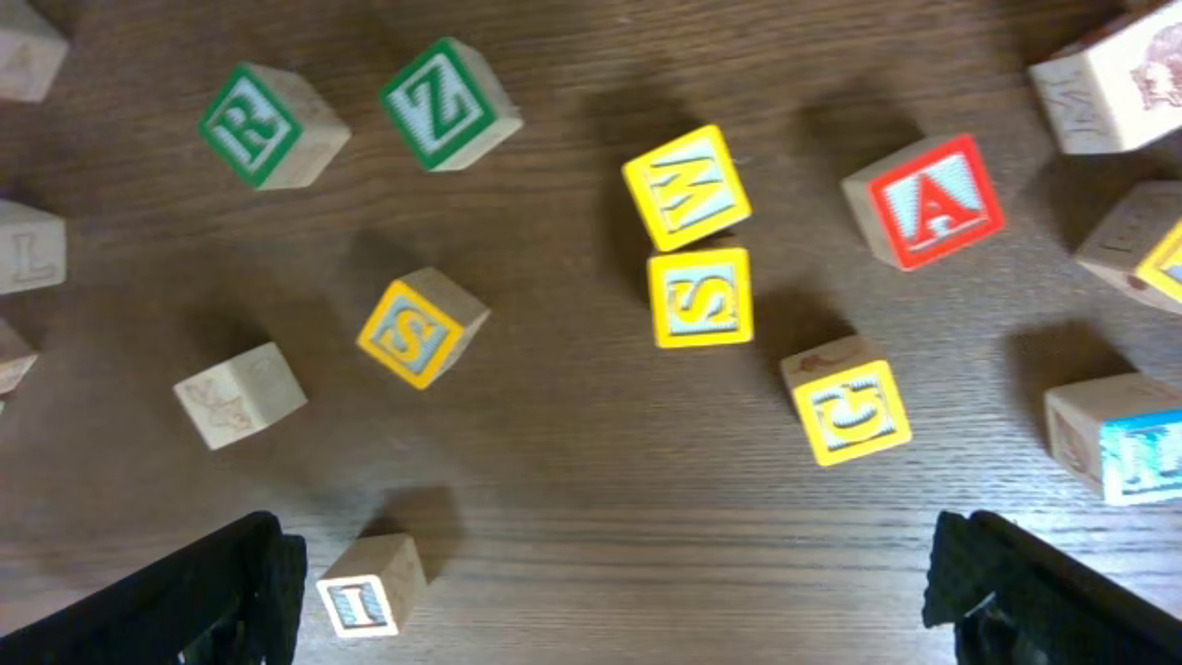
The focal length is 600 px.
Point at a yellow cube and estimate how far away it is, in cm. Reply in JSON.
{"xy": [684, 178], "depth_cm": 18.3}
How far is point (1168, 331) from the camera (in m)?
0.201
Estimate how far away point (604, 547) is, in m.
0.258
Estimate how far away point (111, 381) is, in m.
0.277
